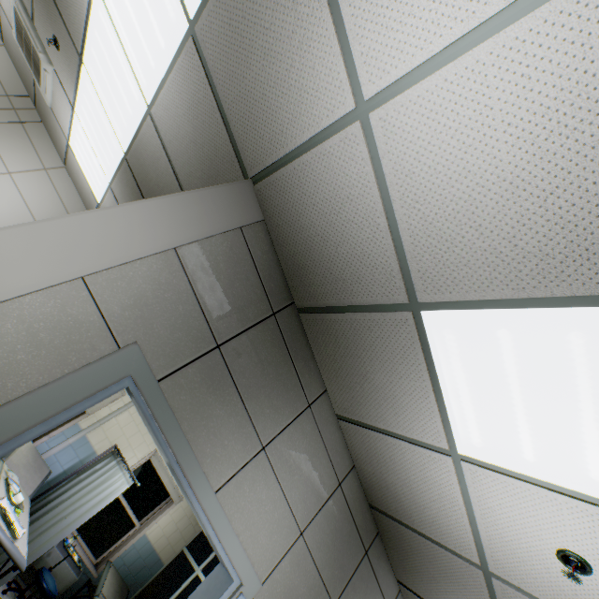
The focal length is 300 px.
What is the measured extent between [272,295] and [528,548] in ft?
7.18

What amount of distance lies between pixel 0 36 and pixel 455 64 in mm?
7567

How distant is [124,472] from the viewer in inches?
185

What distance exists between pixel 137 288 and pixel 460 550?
9.29 ft

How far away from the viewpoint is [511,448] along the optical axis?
5.12 ft

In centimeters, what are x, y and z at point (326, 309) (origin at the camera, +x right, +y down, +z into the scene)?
(19, 7, 214)

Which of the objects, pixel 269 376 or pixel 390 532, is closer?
pixel 269 376

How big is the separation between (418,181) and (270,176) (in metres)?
0.99

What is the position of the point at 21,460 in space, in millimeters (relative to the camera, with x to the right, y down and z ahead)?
(-4202, 2431, 4535)

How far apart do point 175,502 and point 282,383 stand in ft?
19.9

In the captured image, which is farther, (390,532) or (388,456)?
(390,532)

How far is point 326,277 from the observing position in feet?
6.52

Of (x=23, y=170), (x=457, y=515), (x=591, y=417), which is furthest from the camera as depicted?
(x=23, y=170)

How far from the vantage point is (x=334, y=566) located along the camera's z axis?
8.22 feet

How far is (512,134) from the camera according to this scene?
1.06 m

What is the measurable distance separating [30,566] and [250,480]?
578cm

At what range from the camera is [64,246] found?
1.42 metres

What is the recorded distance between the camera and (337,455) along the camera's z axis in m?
2.59

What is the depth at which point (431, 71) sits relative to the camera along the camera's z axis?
3.80 ft

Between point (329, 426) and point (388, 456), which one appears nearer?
point (388, 456)

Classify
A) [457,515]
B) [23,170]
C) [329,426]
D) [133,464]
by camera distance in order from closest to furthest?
[457,515] → [329,426] → [23,170] → [133,464]

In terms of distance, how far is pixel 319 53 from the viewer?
1418mm

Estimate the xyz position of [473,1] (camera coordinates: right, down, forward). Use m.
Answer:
(0.58, -0.99, 1.00)
